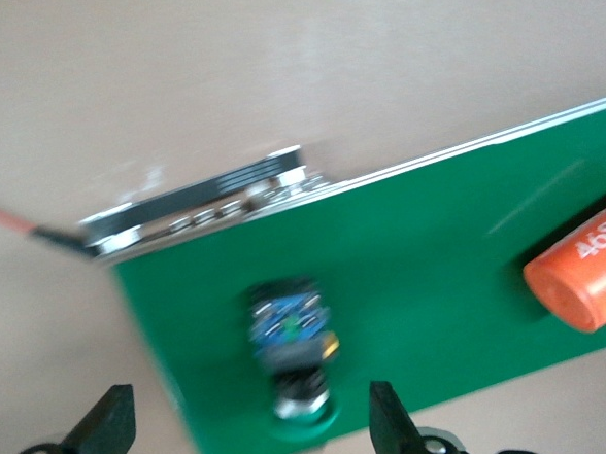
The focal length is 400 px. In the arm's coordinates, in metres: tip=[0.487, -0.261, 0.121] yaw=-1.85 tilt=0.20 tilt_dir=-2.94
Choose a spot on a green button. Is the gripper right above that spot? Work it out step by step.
Green button: pixel (292, 350)
Spot straight below the gripper: (250, 329)
Error right in the picture ≈ 0.022 m
Error up in the picture ≈ -0.011 m
Picture right, in the arm's axes = (cos(yaw), sin(yaw)) = (cos(-1.85), sin(-1.85)) = (-0.276, -0.961)
Picture up, in the arm's axes = (-sin(yaw), cos(yaw)) = (0.961, -0.276)
Move = error right · picture right + error up · picture up = 0.022 · (-0.276, -0.961) + (-0.011) · (0.961, -0.276) = (-0.017, -0.018) m
New position = tip + move = (0.487, -0.261) + (-0.017, -0.018) = (0.470, -0.279) m
Distance to move = √((-0.017)² + (-0.018)²) = 0.025 m
Lined up (within 0.02 m)? 0.025 ≥ 0.02, so no
